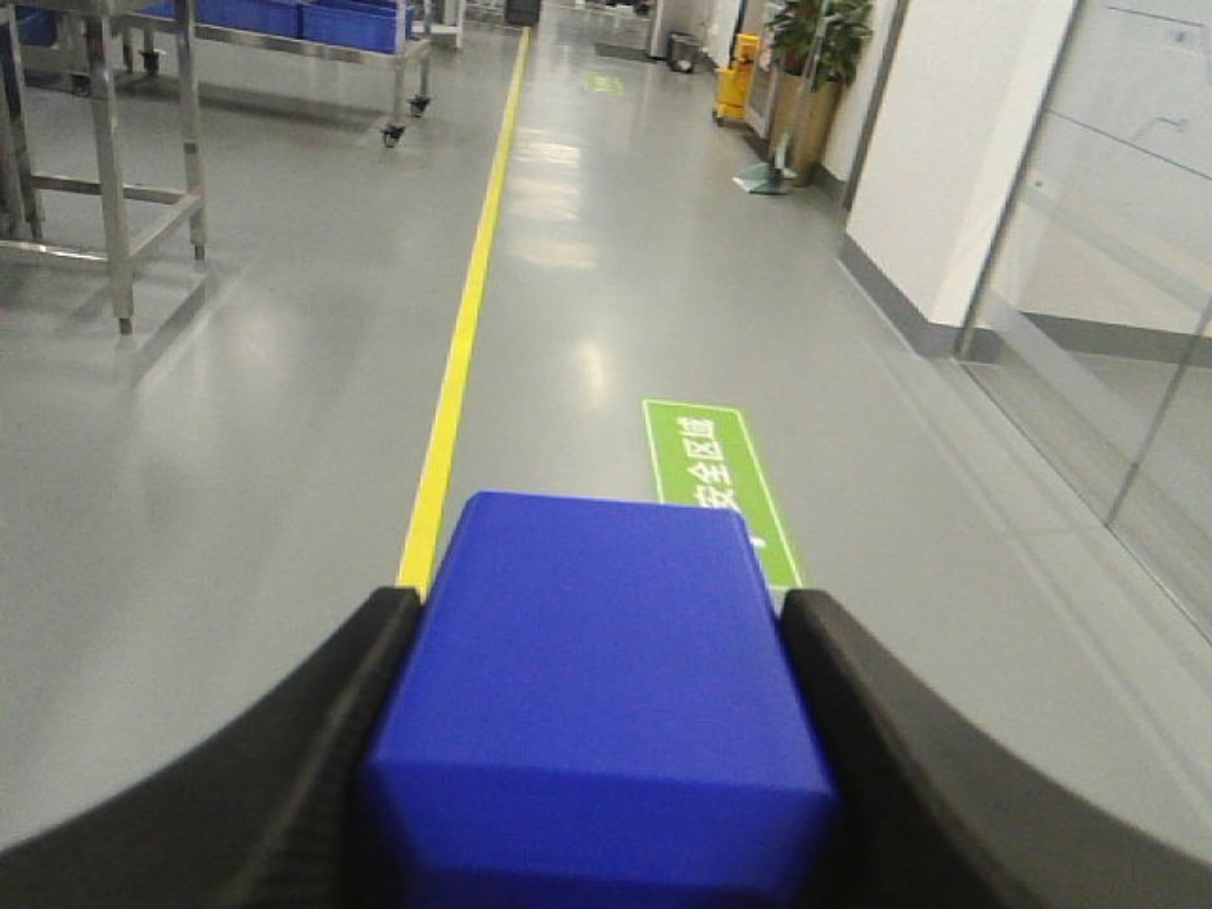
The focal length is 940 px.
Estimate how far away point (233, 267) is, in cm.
276.6
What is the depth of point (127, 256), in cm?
225.6
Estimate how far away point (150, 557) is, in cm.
161.6
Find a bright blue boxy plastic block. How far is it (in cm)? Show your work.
Pixel: (595, 743)
Opposite edges: (391, 700), (800, 700)
Span in pixels = 800 − 391 = 409 px
Physical span ≈ 4.6 cm
Distance from the camera = focal length × physical span ÷ span in pixels = 940 × 4.6 ÷ 409 = 10.6 cm
